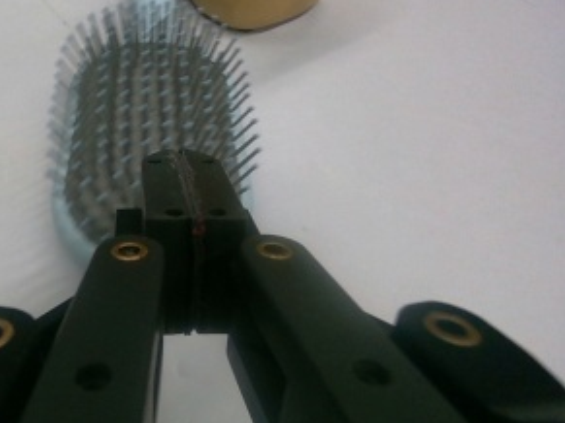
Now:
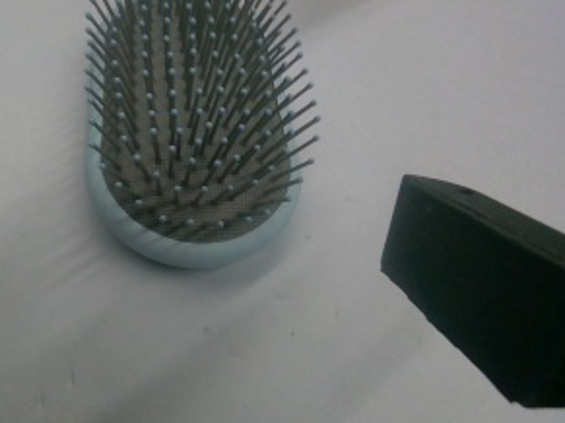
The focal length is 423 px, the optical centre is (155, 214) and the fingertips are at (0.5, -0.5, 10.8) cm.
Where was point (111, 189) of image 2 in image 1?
[77, 222]
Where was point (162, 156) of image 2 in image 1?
[125, 195]
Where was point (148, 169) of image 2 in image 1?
[112, 208]
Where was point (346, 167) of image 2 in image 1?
[304, 200]
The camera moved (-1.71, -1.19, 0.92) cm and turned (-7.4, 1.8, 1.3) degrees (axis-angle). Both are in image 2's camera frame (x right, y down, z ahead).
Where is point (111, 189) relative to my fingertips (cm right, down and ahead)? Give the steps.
Same point in image 1: (77, 222)
Lens distortion: small
With the camera's turn undone = (77, 222) rotated by (7.4, -1.8, -1.3) degrees = (62, 169)
Parallax in x = 62 - 111 = -49 px
Pixels from centre = 62 - 155 = -93 px
Depth = (focal length * move right - pixels from centre * move ahead) / parallax = (423 * (-1.71) - (-93) * 0.92) / (-49) = (-723.33 - (-85.56)) / (-49) = -637.77 / (-49) = 13.0 cm
Right of the camera = (x - centre x) * depth / focal length = (111 - 155) * 13.0 / 423 = -1.4 cm
Down from the camera = (y - centre y) * depth / focal length = (189 - 214) * 13.0 / 423 = -0.8 cm
Offset = (right, down, depth) - fingertips = (-1.4, -0.8, 13.0) - (0.5, -0.5, 10.8) = (-1.9, -0.3, 2.2) cm
Would the fingertips close on that exact spot? no
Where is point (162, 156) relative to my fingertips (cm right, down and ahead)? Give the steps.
Same point in image 1: (125, 195)
Lens distortion: small
With the camera's turn undone = (125, 195) rotated by (7.4, -1.8, -1.3) degrees = (110, 140)
Parallax in x = 110 - 162 = -52 px
Pixels from centre = 110 - 155 = -45 px
Depth = (focal length * move right - pixels from centre * move ahead) / parallax = (423 * (-1.71) - (-45) * 0.92) / (-52) = (-723.33 - (-41.4)) / (-52) = -681.93 / (-52) = 13.1 cm
Right of the camera = (x - centre x) * depth / focal length = (162 - 155) * 13.1 / 423 = 0.2 cm
Down from the camera = (y - centre y) * depth / focal length = (156 - 214) * 13.1 / 423 = -1.8 cm
Offset = (right, down, depth) - fingertips = (0.2, -1.8, 13.1) - (0.5, -0.5, 10.8) = (-0.3, -1.3, 2.3) cm
Would the fingertips close on that exact spot? no
